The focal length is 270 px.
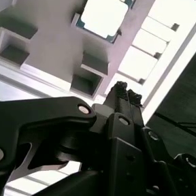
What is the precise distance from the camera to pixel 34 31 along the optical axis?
325 millimetres

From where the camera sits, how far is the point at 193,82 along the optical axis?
49.51 inches

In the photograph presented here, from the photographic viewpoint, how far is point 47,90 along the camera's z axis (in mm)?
376

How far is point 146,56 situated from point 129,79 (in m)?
0.037

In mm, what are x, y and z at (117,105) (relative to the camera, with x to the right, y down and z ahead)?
(11, 4, 144)

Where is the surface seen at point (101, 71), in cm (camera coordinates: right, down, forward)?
(0.4, -2.9, 31.3)

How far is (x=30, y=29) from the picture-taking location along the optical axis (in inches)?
12.86

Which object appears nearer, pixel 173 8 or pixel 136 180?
pixel 136 180

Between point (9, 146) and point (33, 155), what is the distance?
0.081 ft

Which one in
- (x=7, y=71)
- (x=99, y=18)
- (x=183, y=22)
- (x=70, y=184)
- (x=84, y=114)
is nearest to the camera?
(x=70, y=184)

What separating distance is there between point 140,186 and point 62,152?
40 mm

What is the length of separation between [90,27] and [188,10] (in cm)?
11.6

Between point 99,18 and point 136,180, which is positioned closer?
point 136,180

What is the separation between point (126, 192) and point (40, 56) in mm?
294

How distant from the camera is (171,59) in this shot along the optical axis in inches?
13.79

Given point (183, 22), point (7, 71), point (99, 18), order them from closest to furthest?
point (99, 18)
point (183, 22)
point (7, 71)

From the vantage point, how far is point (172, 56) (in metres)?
0.348

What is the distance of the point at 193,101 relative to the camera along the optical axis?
1.304m

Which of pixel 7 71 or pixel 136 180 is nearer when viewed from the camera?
pixel 136 180

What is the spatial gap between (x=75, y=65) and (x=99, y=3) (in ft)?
0.279

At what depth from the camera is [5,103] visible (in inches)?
3.73

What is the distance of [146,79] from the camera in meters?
0.363

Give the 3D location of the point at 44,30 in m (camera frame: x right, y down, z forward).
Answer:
(-0.064, -0.080, 0.331)
